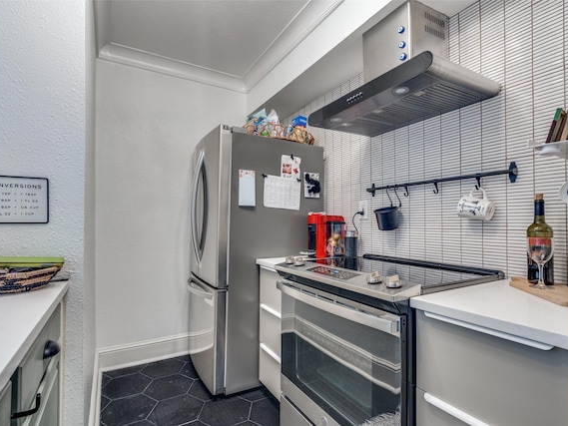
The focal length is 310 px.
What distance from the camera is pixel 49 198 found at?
1143mm

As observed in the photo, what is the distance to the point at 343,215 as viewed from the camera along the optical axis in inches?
87.7

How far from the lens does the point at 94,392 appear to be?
1817 mm

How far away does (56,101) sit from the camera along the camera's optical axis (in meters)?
1.15

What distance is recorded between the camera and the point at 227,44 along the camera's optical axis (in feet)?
7.55

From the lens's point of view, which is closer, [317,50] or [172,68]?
[317,50]

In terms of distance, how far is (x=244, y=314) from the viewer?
6.51 feet

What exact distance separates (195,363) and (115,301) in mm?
772

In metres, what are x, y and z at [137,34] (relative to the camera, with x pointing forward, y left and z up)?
(2.18, 1.02, 1.24)

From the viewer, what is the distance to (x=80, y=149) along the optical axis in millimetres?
1190

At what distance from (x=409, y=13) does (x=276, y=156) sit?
3.58 feet

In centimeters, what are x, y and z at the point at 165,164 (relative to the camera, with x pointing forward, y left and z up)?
(258, 98, 40)

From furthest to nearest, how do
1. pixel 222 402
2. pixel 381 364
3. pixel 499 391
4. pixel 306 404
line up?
pixel 222 402 > pixel 306 404 > pixel 381 364 > pixel 499 391

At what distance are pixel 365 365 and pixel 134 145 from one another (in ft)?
7.47

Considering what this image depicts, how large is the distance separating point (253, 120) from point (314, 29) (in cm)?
71

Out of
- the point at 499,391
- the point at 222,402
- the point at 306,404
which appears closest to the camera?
the point at 499,391

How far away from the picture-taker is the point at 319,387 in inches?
54.4

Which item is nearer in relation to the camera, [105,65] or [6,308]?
[6,308]

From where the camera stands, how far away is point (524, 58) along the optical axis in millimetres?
1258

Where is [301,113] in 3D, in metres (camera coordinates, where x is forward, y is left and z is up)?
(2.72, -0.16, 0.87)

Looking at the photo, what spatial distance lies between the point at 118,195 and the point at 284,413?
1912 mm

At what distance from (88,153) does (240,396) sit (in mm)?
1641

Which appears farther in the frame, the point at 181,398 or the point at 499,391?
the point at 181,398
